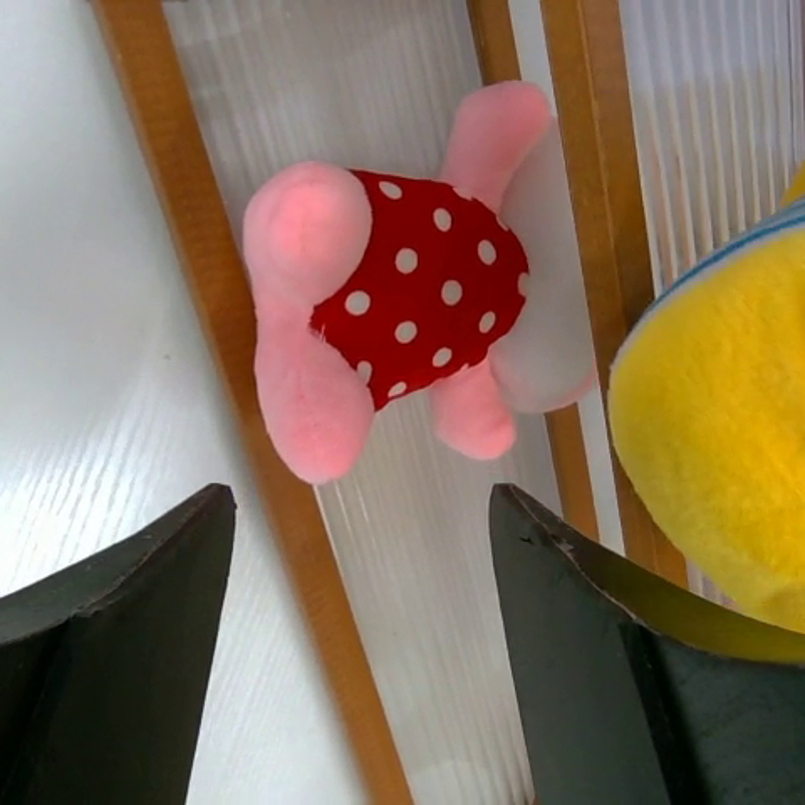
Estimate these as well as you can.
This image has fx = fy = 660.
**Question:** Which side of the image, left or right, is farther from the yellow doll?
**Answer:** left

**Question:** If a vertical line through the gripper splits the frame and I delete the piece holding the yellow doll, is it the right or left piece that gets deleted?
**Answer:** right

